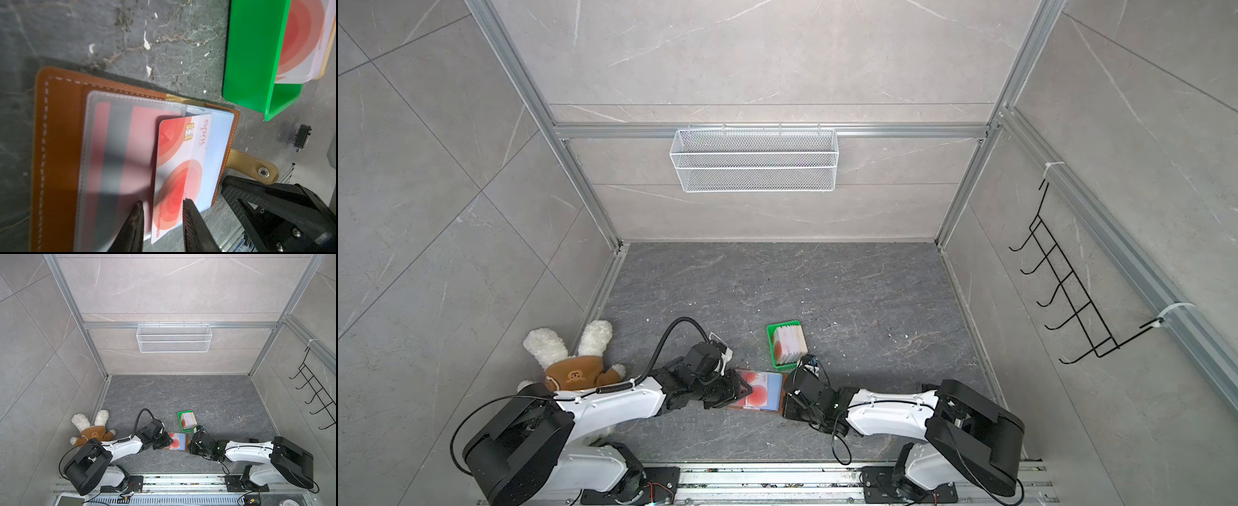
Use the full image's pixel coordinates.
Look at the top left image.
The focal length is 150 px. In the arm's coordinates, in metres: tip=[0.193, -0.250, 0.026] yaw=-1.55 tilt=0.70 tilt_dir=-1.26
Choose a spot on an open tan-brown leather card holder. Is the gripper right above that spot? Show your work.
Open tan-brown leather card holder: at (58, 160)
Going straight down, the gripper lands at: (156, 204)
Error right in the image ≈ -0.046 m
Error up in the image ≈ 0.044 m
Image right, in the arm's axes = (cos(yaw), sin(yaw)) = (cos(-1.55), sin(-1.55)) = (0.021, -1.000)
Image up, in the arm's axes = (-sin(yaw), cos(yaw)) = (1.000, 0.021)
Move = error right · image right + error up · image up = -0.046 · (0.021, -1.000) + 0.044 · (1.000, 0.021) = (0.043, 0.047) m
Target = tip + move = (0.193, -0.250) + (0.043, 0.047) = (0.236, -0.203) m
Length of the move = √(0.043² + 0.047²) = 0.064 m
Lined up (within 0.02 m)? 0.064 ≥ 0.02, so no
